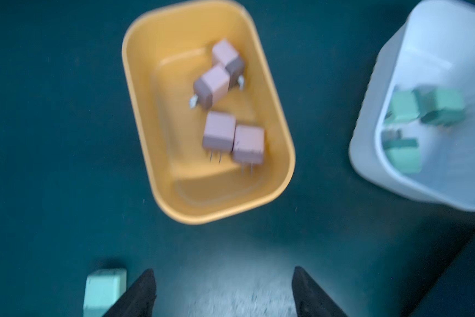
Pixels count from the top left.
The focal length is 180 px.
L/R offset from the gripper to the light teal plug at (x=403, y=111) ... 25.4 cm to the right
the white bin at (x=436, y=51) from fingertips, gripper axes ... 33.0 cm to the right, 10.1 cm up, 26.5 cm forward
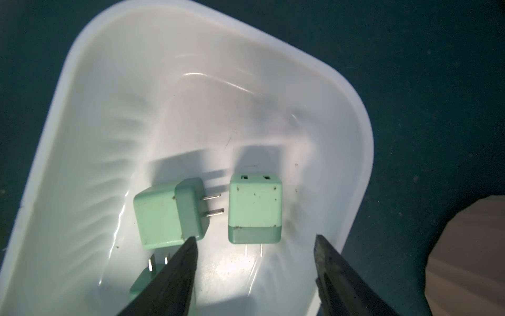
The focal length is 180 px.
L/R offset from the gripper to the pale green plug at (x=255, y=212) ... 0.3 cm to the left
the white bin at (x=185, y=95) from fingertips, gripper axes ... 6.4 cm to the left, 5.9 cm up, 9.4 cm forward
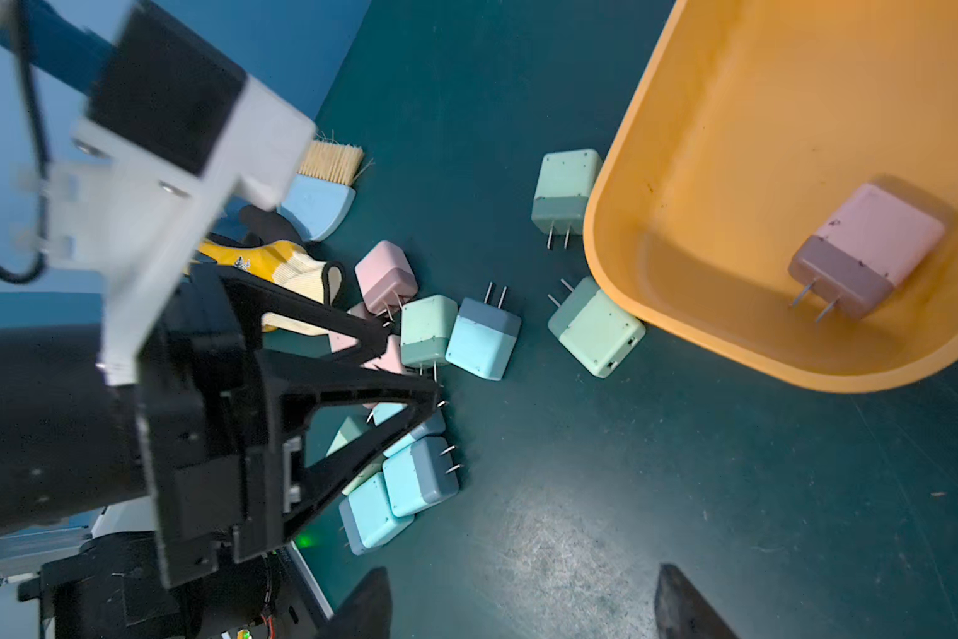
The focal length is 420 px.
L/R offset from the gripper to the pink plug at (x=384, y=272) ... 11.2 cm to the left
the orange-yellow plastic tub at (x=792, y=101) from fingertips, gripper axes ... 15.7 cm to the right, 10.3 cm up, 22.3 cm forward
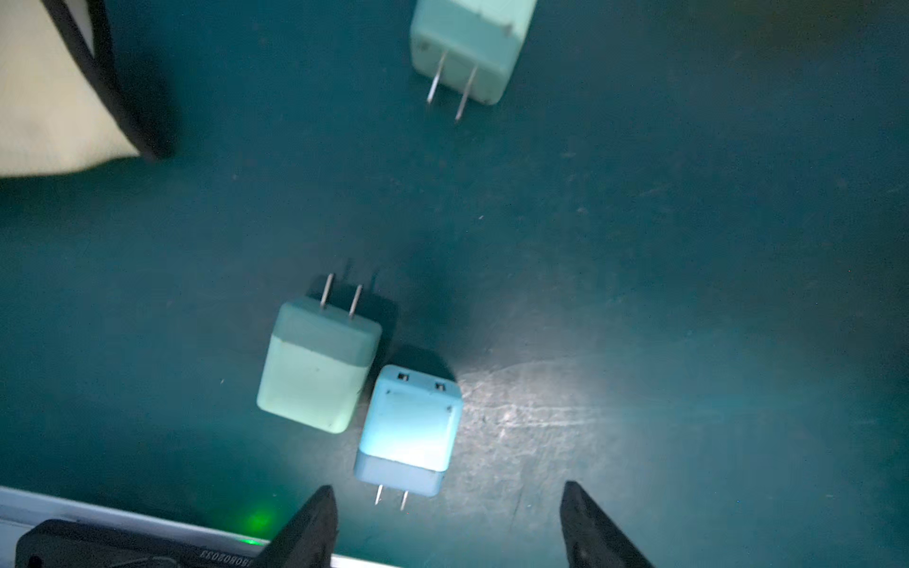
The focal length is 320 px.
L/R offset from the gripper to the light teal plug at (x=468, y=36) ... 0.7 cm to the right
